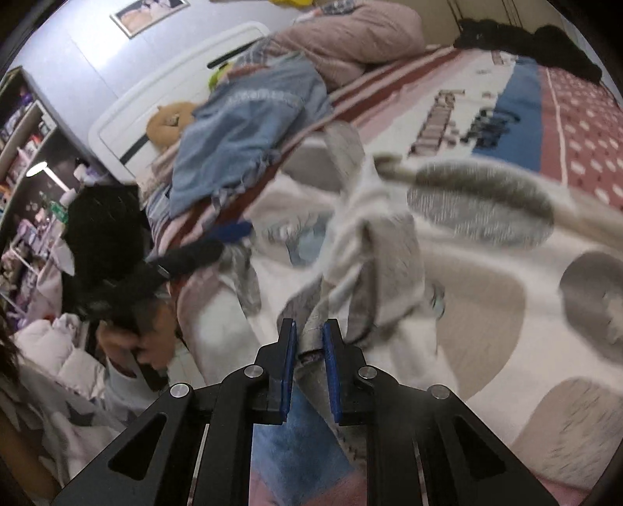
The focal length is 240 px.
range to the pants seen at column 467, row 273: 12cm.
range to pixel column 461, row 333: 10cm.
range to the blue denim garment seen at column 241, row 129: 36cm.
range to pixel column 384, row 392: 6cm.
range to pixel column 435, row 435: 5cm.
range to pixel column 244, row 137: 36cm.
depth reading for pixel column 287, row 273: 18cm.
camera-nearest of pixel column 475, row 230 and pixel column 286, row 355: Pixel column 286, row 355.
